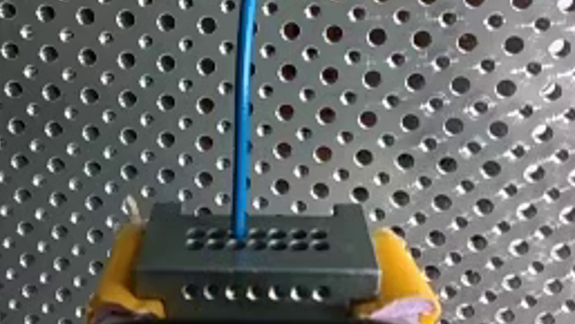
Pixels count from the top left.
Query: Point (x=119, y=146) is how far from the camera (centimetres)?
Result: 34.4 cm.
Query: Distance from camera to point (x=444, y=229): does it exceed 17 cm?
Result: Yes.
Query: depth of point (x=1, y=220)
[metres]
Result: 0.366 m.
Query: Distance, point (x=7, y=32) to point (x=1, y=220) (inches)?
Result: 4.2 in.
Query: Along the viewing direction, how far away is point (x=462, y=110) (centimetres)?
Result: 32.3 cm.
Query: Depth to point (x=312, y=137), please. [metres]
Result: 0.334 m.
